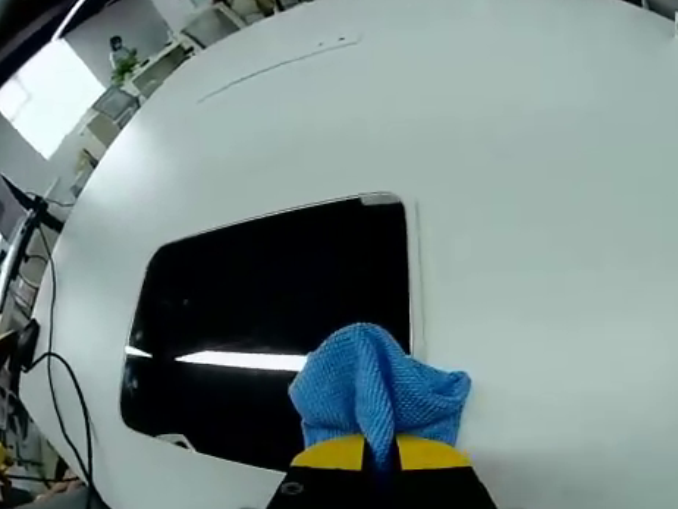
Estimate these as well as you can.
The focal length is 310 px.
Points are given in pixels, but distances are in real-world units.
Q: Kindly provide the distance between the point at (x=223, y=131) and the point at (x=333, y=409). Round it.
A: approximately 35 centimetres
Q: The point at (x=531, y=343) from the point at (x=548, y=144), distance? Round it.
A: approximately 15 centimetres
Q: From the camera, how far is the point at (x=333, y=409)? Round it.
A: approximately 11 centimetres
